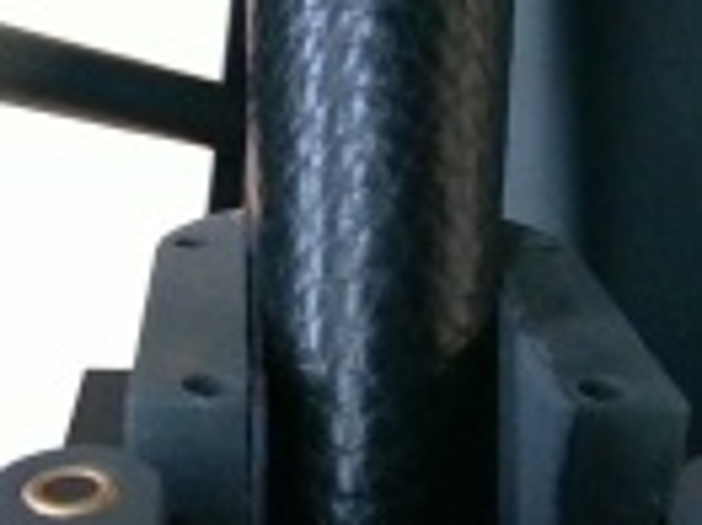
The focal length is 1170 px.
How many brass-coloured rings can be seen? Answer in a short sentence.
There is one brass-coloured ring.
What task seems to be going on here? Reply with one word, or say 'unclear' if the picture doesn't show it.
Unclear
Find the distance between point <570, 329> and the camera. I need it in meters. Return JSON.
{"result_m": 0.088}
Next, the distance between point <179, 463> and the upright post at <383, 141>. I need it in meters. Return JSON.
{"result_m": 0.029}
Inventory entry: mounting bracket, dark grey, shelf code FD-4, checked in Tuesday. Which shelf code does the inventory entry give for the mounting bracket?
Shelf code FD-4
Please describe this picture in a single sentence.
A blurry close-up shows a shiny black tube with a woven-looking surface standing between two dark grey blocks with holes in them, against a white and dark background.
